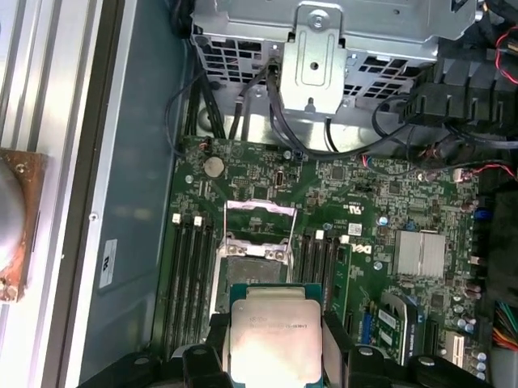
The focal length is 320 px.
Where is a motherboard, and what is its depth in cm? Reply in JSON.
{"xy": [378, 230], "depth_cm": 31.6}
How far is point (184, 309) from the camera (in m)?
0.310
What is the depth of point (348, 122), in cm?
33.8
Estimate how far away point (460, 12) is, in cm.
20.6
